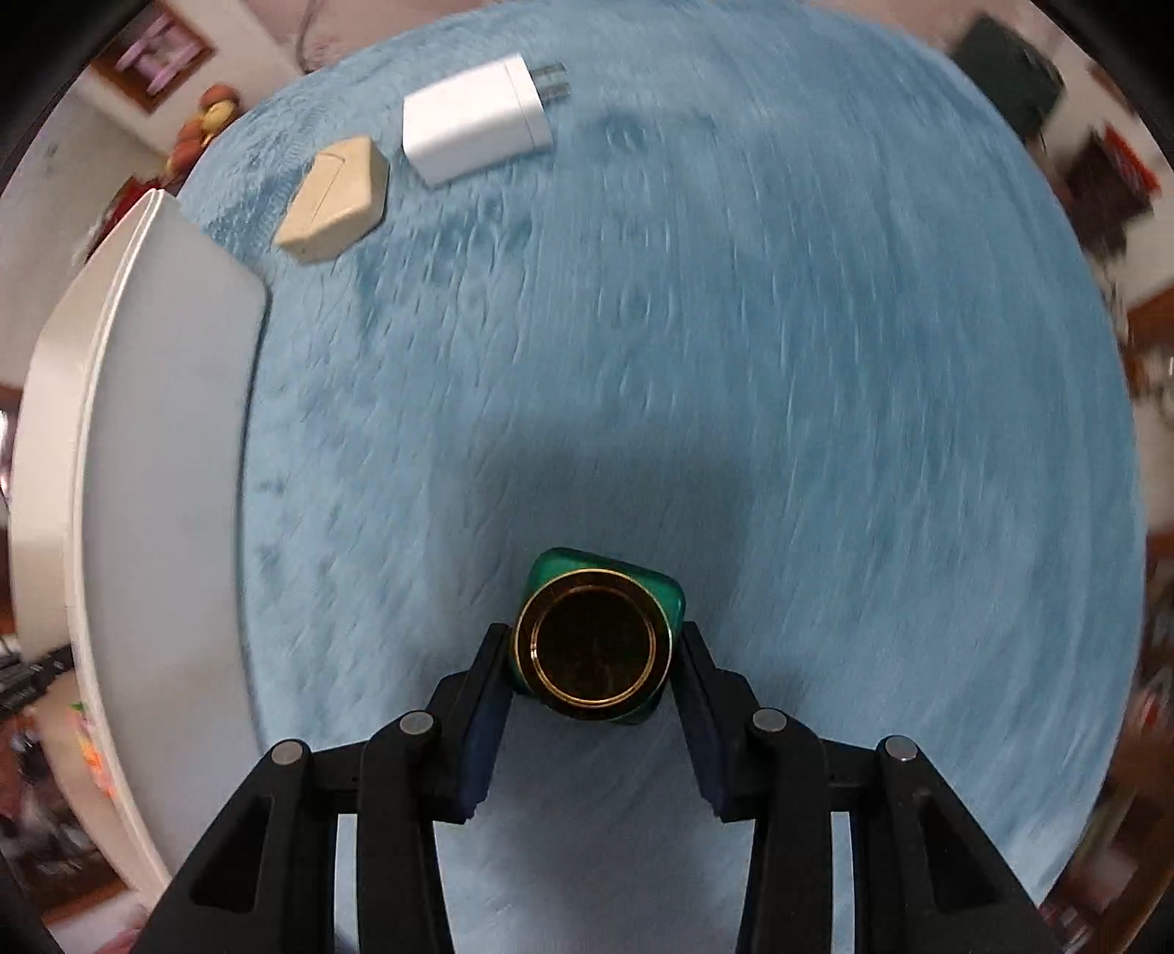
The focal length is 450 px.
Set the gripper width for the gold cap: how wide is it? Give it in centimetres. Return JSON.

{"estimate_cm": 3.4}

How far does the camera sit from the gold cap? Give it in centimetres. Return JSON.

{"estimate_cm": 9.7}

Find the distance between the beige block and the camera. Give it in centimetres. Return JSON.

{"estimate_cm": 13.1}

